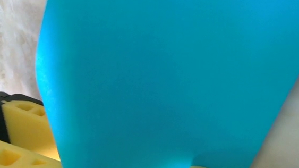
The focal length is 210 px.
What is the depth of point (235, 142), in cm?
7.3
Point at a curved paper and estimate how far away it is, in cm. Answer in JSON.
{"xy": [165, 73], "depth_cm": 7.6}
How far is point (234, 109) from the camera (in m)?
0.07
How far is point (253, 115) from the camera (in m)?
0.07
